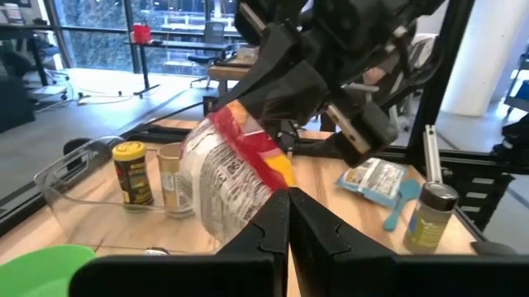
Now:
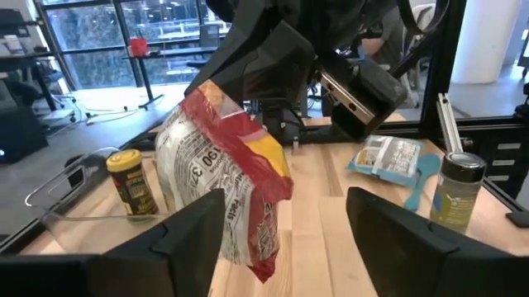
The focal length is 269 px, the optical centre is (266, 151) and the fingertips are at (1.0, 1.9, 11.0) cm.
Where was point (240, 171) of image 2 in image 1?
[259, 182]
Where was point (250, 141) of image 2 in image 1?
[268, 157]
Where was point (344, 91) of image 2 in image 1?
[347, 124]
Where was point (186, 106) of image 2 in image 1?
[215, 120]
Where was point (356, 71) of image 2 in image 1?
[359, 110]
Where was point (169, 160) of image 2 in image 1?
[197, 165]
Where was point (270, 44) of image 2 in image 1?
[291, 77]
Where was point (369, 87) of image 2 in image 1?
[368, 125]
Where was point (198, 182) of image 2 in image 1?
[222, 187]
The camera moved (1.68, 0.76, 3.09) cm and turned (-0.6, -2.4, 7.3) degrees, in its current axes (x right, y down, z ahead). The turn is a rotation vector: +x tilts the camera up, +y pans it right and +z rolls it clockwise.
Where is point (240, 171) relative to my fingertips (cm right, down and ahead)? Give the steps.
Same point in image 1: (259, 182)
Lens distortion: small
With the camera's turn undone = (259, 182) rotated by (0.6, 2.4, -7.3) degrees = (274, 179)
Shift in x = 274 - 240 = 34 px
Pixels from centre = 274 - 266 = 8 px
Depth = (focal length · move right - pixels from centre · move ahead) / shift = (269 · 1.68 - 8 · 3.09) / 34 = (451.92 - 24.72) / 34 = 427.2 / 34 = 12.6 cm
Right of the camera = (x - centre x) · depth / focal length = (240 - 266) · 12.6 / 269 = -1.2 cm
Down from the camera = (y - centre y) · depth / focal length = (171 - 151) · 12.6 / 269 = 0.9 cm
Offset = (right, down, depth) - fingertips = (-1.2, 0.9, 12.6) - (1.0, 1.9, 11.0) = (-2.2, -1.0, 1.6) cm
Between the fingers? no
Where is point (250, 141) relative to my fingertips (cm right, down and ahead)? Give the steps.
Same point in image 1: (268, 157)
Lens distortion: small
With the camera's turn undone = (268, 157) rotated by (0.6, 2.4, -7.3) degrees = (280, 153)
Shift in x = 280 - 250 = 30 px
Pixels from centre = 280 - 266 = 14 px
Depth = (focal length · move right - pixels from centre · move ahead) / shift = (269 · 1.68 - 14 · 3.09) / 30 = (451.92 - 43.26) / 30 = 408.66 / 30 = 13.6 cm
Right of the camera = (x - centre x) · depth / focal length = (250 - 266) · 13.6 / 269 = -0.8 cm
Down from the camera = (y - centre y) · depth / focal length = (141 - 151) · 13.6 / 269 = -0.5 cm
Offset = (right, down, depth) - fingertips = (-0.8, -0.5, 13.6) - (1.0, 1.9, 11.0) = (-1.8, -2.4, 2.6) cm
Between the fingers? no
